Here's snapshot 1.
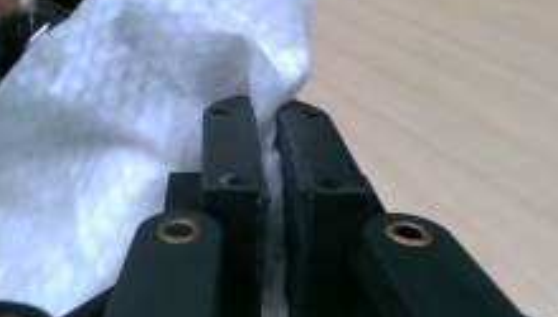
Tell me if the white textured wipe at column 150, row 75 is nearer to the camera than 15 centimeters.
Yes.
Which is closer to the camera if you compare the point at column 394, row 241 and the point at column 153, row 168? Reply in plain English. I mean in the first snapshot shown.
The closer one is the point at column 394, row 241.
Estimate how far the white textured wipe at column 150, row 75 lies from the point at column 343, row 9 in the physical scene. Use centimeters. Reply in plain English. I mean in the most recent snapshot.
The distance is about 28.6 centimeters.
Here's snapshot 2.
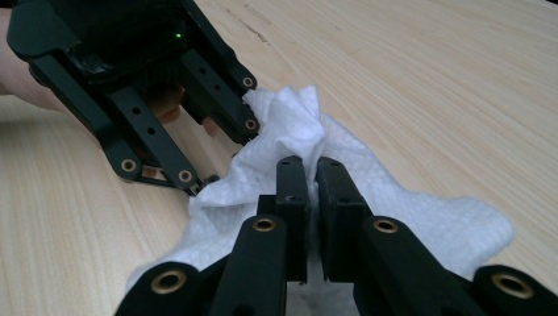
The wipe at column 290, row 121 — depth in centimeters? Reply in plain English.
About 10.9 centimeters from the camera.
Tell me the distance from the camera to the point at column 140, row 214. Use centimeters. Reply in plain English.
Looks like 18.4 centimeters.
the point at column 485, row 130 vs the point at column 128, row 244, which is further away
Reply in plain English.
The point at column 485, row 130 lies farther out.
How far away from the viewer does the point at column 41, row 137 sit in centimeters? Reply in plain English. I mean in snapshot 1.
I'd say 8.9 centimeters.
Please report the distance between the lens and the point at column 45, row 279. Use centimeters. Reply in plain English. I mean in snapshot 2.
16.0 centimeters from the camera.
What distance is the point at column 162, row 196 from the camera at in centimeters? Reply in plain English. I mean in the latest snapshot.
Looks like 19.2 centimeters.
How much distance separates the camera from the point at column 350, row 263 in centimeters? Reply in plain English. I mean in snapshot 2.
7.4 centimeters from the camera.
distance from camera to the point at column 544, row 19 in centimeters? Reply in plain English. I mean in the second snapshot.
Its depth is about 33.0 centimeters.
